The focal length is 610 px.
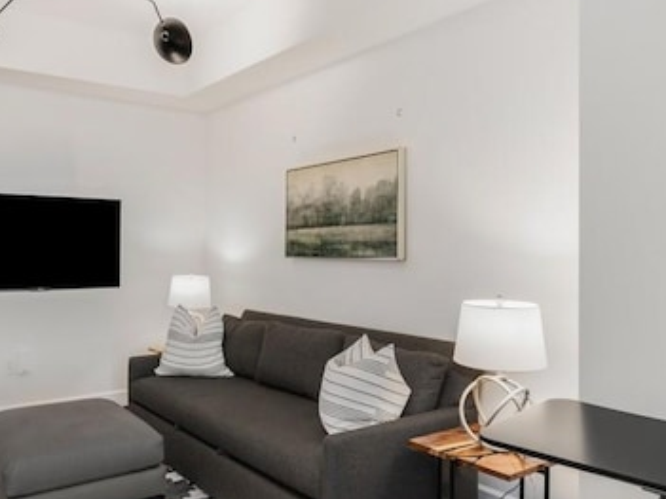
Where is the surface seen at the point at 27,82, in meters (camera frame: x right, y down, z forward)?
(-2.24, -1.22, 4.24)

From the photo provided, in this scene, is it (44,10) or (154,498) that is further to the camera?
(44,10)

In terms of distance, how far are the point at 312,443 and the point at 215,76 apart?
280 cm

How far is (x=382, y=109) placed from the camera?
3.71 metres

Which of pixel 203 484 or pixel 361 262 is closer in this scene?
pixel 203 484

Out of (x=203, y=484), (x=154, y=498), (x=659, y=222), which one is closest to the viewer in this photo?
(x=659, y=222)

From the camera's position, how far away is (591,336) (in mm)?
2198

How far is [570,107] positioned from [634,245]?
97cm

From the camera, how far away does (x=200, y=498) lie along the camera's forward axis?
3156 mm

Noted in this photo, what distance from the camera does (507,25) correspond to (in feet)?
10.1

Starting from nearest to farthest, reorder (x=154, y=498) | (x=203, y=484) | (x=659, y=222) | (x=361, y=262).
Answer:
(x=659, y=222), (x=154, y=498), (x=203, y=484), (x=361, y=262)

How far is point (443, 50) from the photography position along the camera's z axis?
338 centimetres

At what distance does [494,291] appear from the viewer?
3128mm

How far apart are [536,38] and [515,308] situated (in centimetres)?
130

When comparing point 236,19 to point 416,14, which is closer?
point 416,14

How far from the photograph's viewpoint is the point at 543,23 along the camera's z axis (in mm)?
2925

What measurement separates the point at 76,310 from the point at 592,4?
3.99 metres

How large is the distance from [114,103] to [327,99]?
74.6 inches

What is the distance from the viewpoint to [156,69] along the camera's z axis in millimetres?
4601

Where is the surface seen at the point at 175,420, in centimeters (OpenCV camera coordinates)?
(-93, 100, 348)

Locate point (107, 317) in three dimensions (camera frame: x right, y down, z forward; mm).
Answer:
(-1837, 554, 4748)

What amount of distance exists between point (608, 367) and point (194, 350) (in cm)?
261

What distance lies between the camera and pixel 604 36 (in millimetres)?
2164
